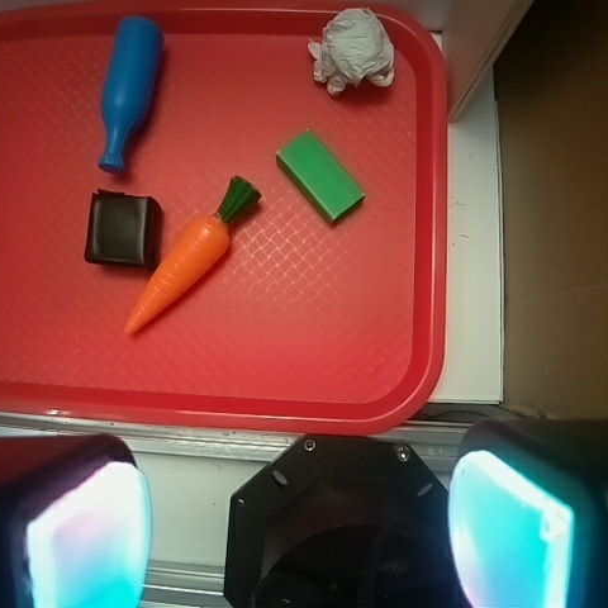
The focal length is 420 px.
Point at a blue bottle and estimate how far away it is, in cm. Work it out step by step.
Location: (131, 88)
Edges: (103, 89), (151, 100)
Apparent span = sqrt((151 - 103)^2 + (100 - 89)^2) = 49 px
Physical span: about 3.3 cm
Distance = focal length * physical span / apparent span = 420 * 3.3 / 49 = 28.3 cm
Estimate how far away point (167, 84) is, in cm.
30.8
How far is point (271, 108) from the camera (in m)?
0.306
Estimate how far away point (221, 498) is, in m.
0.286
